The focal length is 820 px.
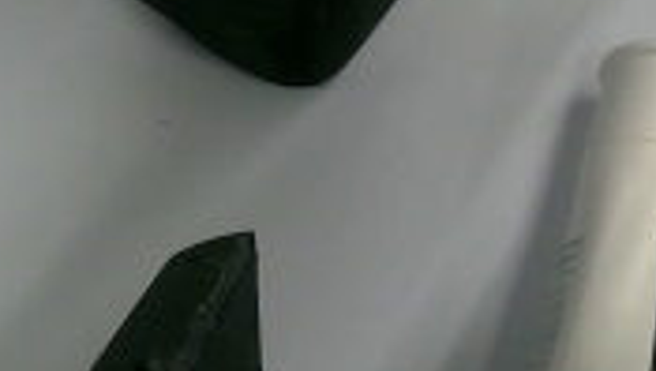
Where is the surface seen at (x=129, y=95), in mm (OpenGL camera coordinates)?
(-37, 17, -158)

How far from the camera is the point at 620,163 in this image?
0.132 metres

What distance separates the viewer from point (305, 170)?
154mm

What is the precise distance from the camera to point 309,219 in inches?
5.94

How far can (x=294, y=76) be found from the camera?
0.153 metres

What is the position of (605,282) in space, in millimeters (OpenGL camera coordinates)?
(44, -16, -126)

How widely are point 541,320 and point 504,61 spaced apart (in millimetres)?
55

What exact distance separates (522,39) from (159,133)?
7.4 cm

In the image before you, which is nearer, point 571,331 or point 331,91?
point 571,331

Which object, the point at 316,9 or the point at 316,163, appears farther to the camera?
the point at 316,163

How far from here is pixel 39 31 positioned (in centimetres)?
16.1

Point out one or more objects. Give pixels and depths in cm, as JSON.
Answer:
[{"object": "tube", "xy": [616, 335], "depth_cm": 12.4}]

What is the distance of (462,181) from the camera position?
0.154 m

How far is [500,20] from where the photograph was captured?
0.165m

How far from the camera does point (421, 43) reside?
0.533ft

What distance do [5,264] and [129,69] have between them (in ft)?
0.139
